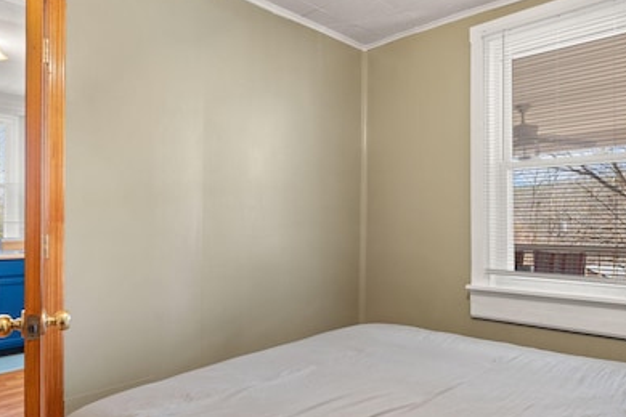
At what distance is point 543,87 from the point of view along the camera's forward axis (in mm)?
2609

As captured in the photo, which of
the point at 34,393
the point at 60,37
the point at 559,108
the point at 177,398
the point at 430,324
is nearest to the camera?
the point at 34,393

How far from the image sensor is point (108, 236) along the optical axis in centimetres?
228

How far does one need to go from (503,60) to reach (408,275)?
153 centimetres

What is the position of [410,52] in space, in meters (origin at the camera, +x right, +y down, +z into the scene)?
(0.69, -1.10, 3.22)

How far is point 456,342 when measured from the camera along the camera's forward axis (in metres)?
2.27

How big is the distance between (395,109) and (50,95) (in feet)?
6.93

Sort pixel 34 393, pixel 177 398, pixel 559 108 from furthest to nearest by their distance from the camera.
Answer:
pixel 559 108 → pixel 177 398 → pixel 34 393

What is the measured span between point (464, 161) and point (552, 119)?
0.57 metres

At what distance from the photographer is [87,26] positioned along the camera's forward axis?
2.23 meters

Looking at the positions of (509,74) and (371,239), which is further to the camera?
(371,239)

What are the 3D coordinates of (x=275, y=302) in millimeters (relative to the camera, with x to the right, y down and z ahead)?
(-228, 600, 2961)

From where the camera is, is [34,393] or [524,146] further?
[524,146]

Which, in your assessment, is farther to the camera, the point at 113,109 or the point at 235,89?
the point at 235,89

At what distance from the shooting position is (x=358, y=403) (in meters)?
1.52

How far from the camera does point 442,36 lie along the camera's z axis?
119 inches

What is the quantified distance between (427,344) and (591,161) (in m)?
1.33

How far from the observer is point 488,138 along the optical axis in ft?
9.13

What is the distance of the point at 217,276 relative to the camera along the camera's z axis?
2678 mm

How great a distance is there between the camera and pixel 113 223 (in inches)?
90.2

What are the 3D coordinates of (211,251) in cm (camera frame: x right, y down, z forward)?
(-56, 24, 265)

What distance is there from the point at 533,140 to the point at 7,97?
5.40 m

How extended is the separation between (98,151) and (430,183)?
1.97 m
